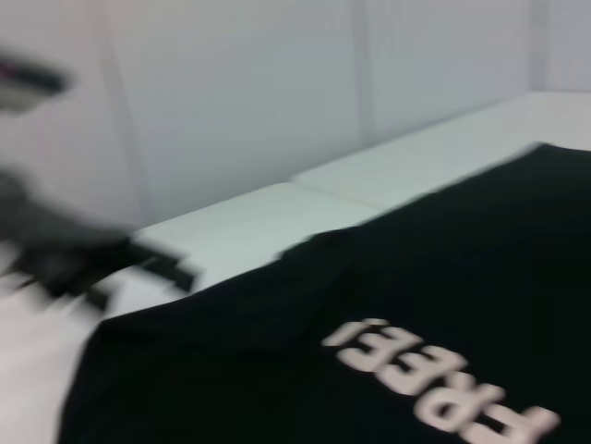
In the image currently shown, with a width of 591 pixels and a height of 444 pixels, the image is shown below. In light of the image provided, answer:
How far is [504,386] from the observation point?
35.0 cm

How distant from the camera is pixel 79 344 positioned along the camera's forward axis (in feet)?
1.662

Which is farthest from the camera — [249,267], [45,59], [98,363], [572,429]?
[45,59]

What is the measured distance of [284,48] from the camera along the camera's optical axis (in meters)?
0.854

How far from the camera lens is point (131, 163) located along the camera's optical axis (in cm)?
81.2

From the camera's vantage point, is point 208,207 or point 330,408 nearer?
point 330,408

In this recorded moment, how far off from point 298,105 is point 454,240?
0.425 m

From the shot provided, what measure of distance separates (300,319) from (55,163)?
479 millimetres

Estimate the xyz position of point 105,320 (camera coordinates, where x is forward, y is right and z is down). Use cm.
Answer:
(52.0, -18.0, 8.9)

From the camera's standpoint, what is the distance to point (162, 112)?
0.808m

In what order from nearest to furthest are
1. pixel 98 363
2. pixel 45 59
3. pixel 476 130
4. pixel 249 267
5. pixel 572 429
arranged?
pixel 572 429, pixel 98 363, pixel 249 267, pixel 45 59, pixel 476 130

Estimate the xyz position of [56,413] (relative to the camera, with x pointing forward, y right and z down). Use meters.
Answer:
(0.419, -0.181, 0.140)

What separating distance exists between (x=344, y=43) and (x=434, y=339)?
0.611m

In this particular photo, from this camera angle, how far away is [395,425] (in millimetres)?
338

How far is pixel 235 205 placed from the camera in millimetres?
800

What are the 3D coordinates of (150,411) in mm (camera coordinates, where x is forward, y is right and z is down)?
(393, -105, 131)

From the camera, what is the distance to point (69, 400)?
41.9 centimetres

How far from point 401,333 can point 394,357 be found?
0.031 metres

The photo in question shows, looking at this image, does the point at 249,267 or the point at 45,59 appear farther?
the point at 45,59

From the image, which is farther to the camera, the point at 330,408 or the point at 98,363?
the point at 98,363

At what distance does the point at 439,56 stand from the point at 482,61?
103 millimetres

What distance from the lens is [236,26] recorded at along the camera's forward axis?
81.2cm

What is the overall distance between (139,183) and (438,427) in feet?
2.019
